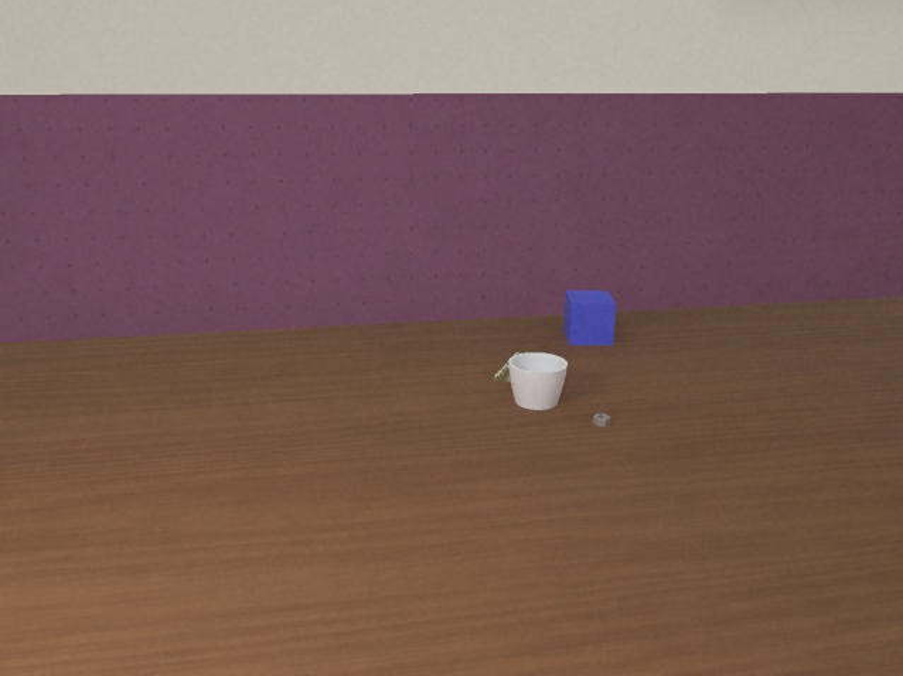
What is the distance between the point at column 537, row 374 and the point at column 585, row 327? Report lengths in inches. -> ~8.0in
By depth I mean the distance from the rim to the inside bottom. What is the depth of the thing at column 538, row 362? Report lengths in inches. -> ~1.4in
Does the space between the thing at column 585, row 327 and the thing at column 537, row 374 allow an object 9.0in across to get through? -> No
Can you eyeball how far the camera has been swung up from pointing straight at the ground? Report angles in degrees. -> ~71 deg
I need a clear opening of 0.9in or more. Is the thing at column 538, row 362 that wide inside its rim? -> Yes
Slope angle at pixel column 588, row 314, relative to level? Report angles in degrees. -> ~90 deg
